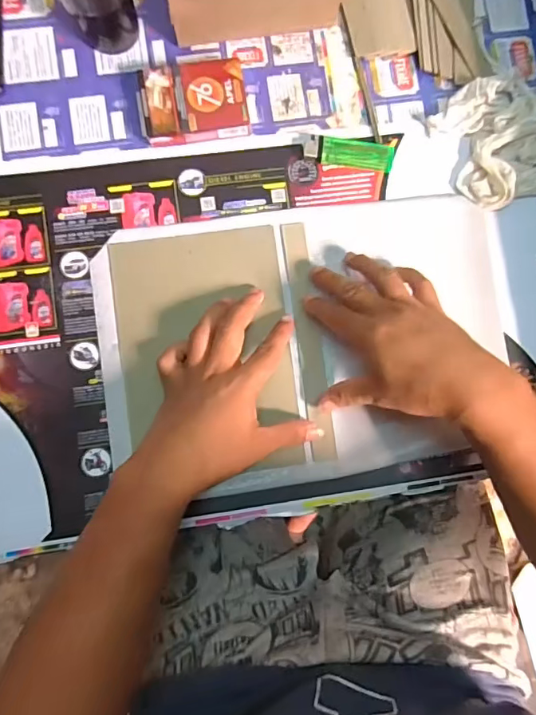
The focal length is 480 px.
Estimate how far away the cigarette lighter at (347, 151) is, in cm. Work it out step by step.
Edges: (303, 147), (393, 159)
Real span ≈ 8.2 cm
Span in pixels = √((393 - 303)² + (159 - 147)²) = 91 px
Distance = focal length · real span / span in pixels = 480 · 8.2 / 91 = 43.3 cm
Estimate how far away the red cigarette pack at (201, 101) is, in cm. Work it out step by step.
Edges: (141, 108), (246, 93)
Real span ≈ 9.3 cm
Span in pixels = √((246 - 141)² + (108 - 93)²) = 106 px
Distance = focal length · real span / span in pixels = 480 · 9.3 / 106 = 42.1 cm
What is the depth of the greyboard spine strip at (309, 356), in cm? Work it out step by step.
Edges: (294, 223), (325, 461)
Real span ≈ 21.1 cm
Span in pixels = √((325 - 294)² + (461 - 223)²) = 240 px
Distance = focal length · real span / span in pixels = 480 · 21.1 / 240 = 42.2 cm
